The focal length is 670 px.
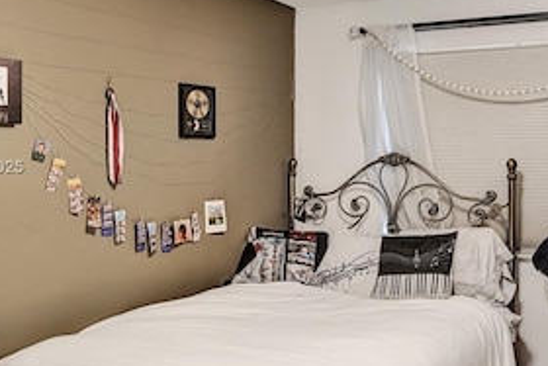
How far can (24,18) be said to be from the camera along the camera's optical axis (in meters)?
3.01

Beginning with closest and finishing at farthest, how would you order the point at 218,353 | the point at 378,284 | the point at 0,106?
the point at 218,353 → the point at 0,106 → the point at 378,284

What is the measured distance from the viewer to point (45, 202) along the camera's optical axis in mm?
3100

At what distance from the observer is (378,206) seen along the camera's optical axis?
4.11m

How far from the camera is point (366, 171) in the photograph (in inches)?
163

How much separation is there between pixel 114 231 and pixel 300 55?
178 cm

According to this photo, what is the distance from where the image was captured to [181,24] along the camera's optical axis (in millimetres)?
3705

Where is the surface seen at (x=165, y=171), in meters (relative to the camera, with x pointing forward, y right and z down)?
(3.64, -0.54, -0.06)

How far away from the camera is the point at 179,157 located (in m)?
3.71

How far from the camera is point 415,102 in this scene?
3.94 metres

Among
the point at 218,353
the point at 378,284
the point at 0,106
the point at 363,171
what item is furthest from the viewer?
the point at 363,171

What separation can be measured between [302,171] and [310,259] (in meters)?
0.78

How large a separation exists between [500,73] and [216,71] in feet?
5.31

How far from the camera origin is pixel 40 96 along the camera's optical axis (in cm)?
307

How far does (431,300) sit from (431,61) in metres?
1.51

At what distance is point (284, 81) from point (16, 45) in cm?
181

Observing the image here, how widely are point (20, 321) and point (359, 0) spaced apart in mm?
2602

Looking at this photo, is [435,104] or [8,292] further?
[435,104]

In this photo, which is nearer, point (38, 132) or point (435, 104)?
point (38, 132)

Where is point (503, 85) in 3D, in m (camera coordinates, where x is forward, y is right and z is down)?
(3.65, 1.31, -0.56)

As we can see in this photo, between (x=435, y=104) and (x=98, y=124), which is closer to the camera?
(x=98, y=124)

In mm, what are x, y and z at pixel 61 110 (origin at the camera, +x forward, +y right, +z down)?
(3154, -900, -320)

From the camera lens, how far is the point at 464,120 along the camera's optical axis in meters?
3.79
